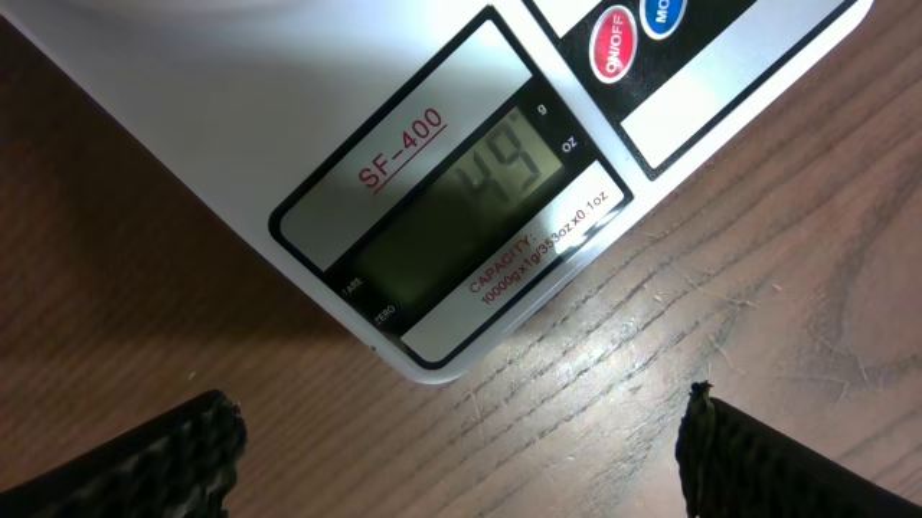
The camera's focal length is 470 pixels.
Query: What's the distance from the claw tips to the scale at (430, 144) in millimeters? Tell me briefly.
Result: That's about 60 mm.
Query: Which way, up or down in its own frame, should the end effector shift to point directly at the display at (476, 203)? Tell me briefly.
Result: You'd move up.
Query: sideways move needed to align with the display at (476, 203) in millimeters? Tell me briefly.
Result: Looks like 4 mm to the right.
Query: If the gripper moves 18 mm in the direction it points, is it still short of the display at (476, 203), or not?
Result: yes
